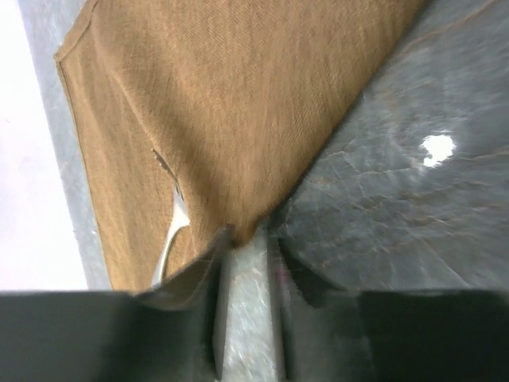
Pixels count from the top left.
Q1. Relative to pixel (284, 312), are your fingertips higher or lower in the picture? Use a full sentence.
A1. The fingertips are higher in the picture.

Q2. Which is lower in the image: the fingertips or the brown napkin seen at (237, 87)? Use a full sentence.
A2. In the image, the fingertips appear lower than the brown napkin seen at (237, 87).

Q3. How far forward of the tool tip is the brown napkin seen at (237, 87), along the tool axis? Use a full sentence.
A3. The along-axis distance from the fingertips to the brown napkin seen at (237, 87) works out to 4.9 cm.

